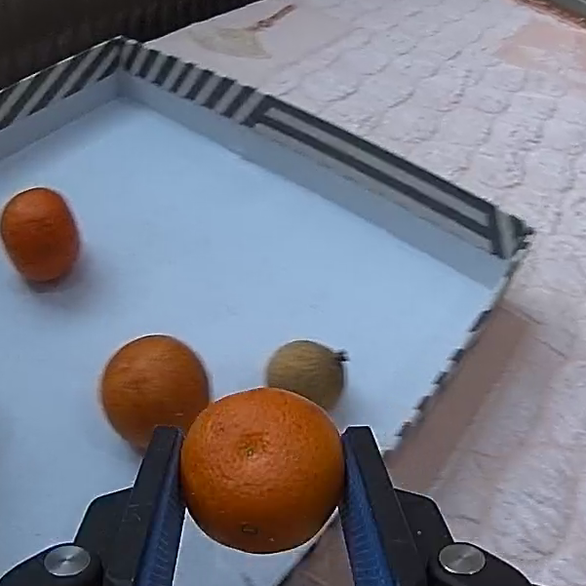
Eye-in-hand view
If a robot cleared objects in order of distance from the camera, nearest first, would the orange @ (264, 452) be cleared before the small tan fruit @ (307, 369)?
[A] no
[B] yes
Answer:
B
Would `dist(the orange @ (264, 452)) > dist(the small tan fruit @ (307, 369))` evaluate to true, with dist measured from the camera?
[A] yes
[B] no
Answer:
B
